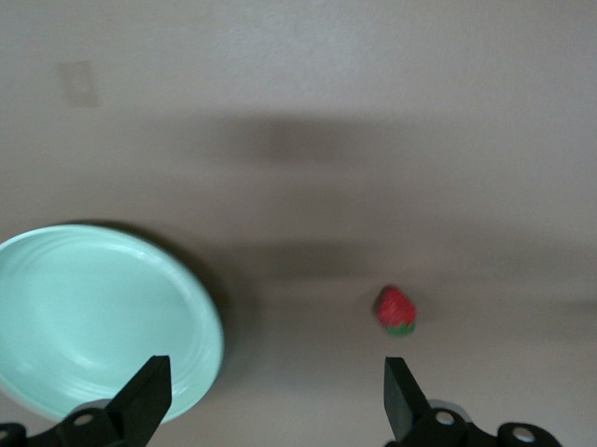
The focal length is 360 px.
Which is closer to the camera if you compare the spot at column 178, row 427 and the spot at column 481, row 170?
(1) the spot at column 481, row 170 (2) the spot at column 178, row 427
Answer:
1
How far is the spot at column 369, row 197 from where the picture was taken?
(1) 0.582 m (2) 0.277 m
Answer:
2
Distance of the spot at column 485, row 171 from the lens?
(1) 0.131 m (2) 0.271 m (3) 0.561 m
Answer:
2
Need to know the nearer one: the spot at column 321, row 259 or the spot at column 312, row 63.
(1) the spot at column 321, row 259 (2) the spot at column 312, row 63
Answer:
2
